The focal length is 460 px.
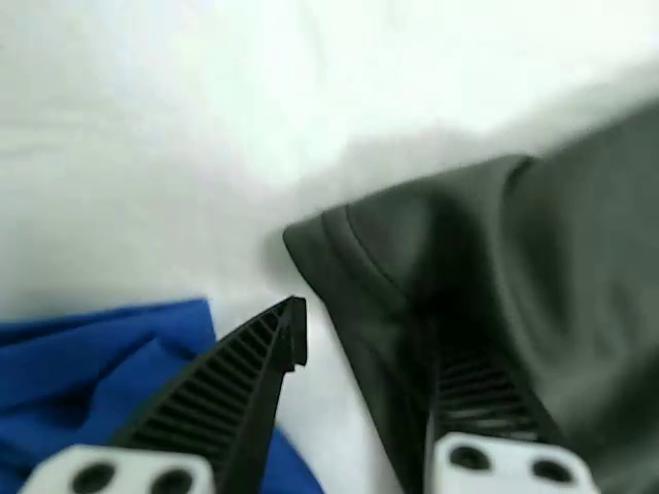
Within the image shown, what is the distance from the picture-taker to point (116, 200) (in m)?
0.130

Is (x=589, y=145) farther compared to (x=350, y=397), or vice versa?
(x=350, y=397)

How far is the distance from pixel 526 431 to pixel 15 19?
0.148 meters

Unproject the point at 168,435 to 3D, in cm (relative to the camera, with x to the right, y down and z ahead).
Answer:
(-2.8, 3.3, 8.1)

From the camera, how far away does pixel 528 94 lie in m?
0.116

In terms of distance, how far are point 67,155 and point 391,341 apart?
0.102 m

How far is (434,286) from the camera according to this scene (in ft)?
0.396

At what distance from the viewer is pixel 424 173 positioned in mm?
124

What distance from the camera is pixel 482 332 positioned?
11.0 cm

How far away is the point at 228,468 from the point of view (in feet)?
0.251

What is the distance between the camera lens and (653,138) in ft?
0.374

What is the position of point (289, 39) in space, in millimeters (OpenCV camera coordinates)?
(-10, -51, 114)

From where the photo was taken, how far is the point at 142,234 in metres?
0.133

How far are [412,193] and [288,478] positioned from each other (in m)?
0.093

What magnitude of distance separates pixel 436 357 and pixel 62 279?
110 millimetres

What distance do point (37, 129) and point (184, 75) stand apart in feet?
0.142

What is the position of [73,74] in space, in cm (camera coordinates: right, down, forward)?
(-6.6, -4.4, 11.9)

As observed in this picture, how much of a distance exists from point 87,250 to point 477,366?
0.363ft

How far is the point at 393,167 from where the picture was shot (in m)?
0.123
